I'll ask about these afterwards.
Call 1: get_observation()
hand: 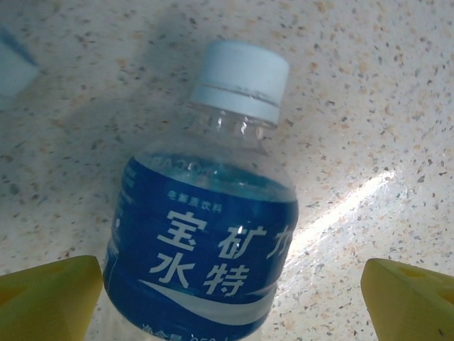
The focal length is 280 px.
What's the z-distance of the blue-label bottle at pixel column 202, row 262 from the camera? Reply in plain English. Roughly 0.074 m.
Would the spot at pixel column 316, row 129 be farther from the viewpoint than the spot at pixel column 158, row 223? yes
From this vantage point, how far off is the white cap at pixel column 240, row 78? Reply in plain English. Roughly 0.082 m.
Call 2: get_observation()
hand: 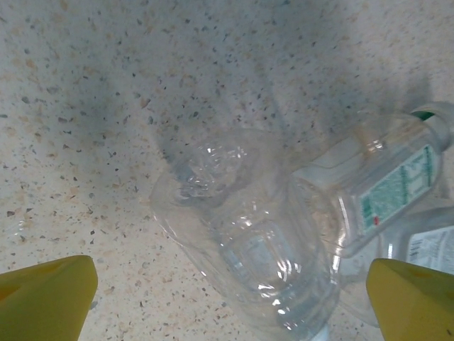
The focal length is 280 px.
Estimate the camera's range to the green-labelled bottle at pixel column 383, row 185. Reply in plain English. The camera is 0.156 m from the green-labelled bottle at pixel column 383, row 185.
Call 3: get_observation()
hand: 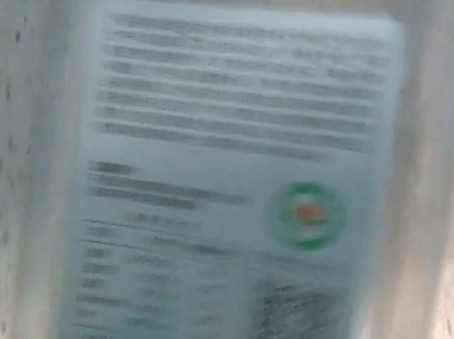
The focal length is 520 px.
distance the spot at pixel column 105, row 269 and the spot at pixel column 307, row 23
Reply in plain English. My estimate is 0.094 m.
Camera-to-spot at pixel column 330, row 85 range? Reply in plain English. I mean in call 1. About 0.131 m.
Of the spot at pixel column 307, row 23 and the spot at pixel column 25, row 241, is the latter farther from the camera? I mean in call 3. yes
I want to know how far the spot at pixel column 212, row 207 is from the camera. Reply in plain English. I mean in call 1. Its depth is about 0.073 m.
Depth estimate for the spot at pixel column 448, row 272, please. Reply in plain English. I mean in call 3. Approximately 0.137 m.
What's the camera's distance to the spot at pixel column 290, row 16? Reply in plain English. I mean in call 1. It's 0.124 m away.
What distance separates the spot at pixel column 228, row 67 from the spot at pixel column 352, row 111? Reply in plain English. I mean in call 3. They're about 0.037 m apart.
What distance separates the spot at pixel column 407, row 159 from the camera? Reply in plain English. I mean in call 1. Close to 0.140 m.
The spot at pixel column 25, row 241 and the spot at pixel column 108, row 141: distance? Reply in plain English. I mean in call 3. Just about 0.042 m.
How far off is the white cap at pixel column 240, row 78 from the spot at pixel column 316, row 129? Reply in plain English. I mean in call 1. Looks like 0.066 m.
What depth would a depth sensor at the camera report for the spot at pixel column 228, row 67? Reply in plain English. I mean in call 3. 0.150 m or so.
